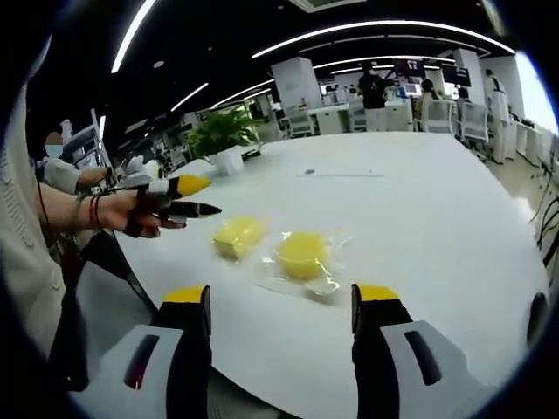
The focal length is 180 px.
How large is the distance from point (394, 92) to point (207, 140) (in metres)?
4.782

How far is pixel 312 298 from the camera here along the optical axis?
24.4cm

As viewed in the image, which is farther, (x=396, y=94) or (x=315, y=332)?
(x=396, y=94)

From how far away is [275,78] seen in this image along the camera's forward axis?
183.69 inches

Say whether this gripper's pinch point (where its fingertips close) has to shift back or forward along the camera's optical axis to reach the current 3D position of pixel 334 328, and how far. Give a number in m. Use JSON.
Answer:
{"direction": "forward", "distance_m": 0.065}

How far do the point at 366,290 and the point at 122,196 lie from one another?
34.6 cm

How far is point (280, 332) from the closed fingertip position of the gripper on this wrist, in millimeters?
142

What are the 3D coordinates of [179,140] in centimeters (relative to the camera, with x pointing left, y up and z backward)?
(336.3, 218.6, -520.6)

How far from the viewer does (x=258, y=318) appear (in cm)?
23.6

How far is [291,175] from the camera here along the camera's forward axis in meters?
0.668

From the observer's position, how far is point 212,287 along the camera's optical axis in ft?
1.013

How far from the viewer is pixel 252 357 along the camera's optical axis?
0.181 m

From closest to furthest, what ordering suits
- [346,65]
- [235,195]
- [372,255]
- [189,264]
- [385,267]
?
[385,267] → [372,255] → [189,264] → [235,195] → [346,65]

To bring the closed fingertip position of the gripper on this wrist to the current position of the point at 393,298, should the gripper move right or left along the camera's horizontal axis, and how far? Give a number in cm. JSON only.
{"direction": "right", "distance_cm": 4.6}

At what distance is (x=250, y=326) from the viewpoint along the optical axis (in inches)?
8.88

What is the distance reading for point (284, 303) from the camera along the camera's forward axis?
25.0cm

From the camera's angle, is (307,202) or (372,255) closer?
(372,255)

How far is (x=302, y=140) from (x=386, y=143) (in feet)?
1.799

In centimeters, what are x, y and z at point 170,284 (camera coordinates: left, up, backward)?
(25.0, -17.7, -33.9)

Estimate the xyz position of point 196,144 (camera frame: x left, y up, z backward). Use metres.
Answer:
(0.418, 0.308, -0.810)

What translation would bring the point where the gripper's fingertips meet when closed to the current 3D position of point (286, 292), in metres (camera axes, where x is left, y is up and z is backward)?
(0.003, -0.079, -0.138)

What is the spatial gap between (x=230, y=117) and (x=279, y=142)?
0.529m

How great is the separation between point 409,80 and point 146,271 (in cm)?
385.7

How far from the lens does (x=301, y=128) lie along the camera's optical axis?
324.1 cm

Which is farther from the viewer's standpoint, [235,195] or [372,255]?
[235,195]

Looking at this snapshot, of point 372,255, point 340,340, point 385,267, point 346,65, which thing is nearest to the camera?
point 340,340

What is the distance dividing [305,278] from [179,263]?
317 millimetres
